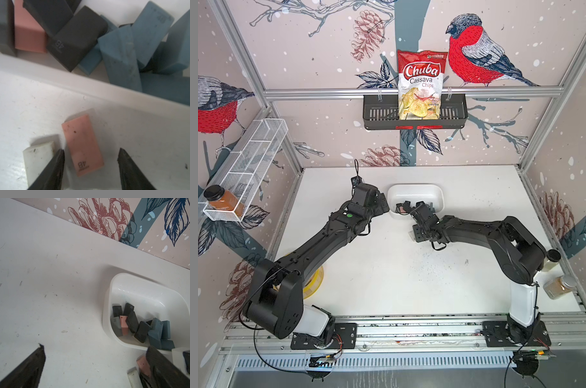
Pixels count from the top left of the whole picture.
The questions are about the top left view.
Input: narrower than 0.06m, the pink eraser seen at (83, 144)? True or false?
Output: True
